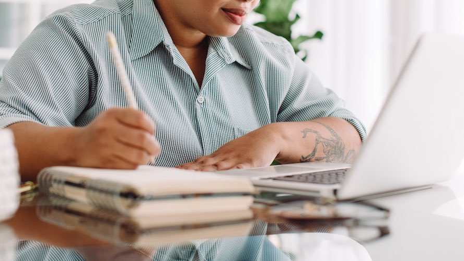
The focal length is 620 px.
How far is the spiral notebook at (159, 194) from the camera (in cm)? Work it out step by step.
Edges: (41, 190), (255, 190)
Actual span: about 20.2 cm
Span in the image = 255 - 41 = 214 px
Depth = focal length * actual span / span in the image = 620 * 20.2 / 214 = 58.5 cm
